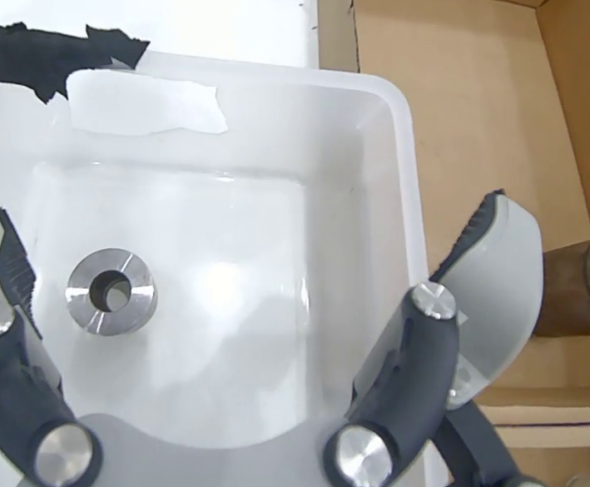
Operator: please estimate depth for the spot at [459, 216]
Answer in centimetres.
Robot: Approximately 28.2cm.
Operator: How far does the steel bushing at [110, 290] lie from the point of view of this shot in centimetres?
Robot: Approximately 17.5cm.
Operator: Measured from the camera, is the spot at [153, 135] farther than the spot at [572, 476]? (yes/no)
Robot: No.
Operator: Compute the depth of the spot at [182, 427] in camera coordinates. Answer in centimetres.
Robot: Approximately 21.5cm.
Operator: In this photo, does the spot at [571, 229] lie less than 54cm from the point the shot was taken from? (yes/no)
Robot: Yes.
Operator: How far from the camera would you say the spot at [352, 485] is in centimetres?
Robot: Approximately 6.0cm.
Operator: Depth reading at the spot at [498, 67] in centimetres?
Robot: Approximately 32.1cm.
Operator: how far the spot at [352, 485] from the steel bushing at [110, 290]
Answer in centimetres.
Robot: Approximately 14.8cm.
